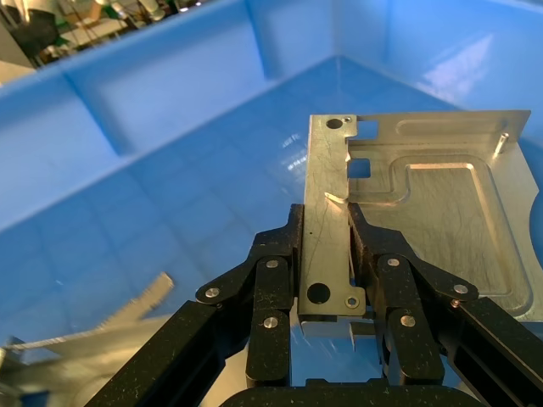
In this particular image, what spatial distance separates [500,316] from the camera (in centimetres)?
9.1

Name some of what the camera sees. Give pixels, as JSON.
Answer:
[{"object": "bin floor", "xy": [183, 213]}]

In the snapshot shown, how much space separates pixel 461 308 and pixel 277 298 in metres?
0.05

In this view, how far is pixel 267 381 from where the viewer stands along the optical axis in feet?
0.26

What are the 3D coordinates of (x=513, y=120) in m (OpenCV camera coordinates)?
(0.136, -0.046, 0.196)

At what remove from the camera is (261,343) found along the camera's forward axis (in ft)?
0.29

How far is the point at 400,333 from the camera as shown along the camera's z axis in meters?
0.09

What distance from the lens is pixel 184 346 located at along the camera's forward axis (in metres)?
0.09

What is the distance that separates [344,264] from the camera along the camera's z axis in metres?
0.14

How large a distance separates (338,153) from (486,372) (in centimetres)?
11.7

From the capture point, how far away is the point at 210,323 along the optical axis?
10.1 centimetres

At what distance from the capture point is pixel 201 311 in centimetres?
10.1

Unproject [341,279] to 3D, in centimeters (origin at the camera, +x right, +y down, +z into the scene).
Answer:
(2.7, 2.9, 13.7)
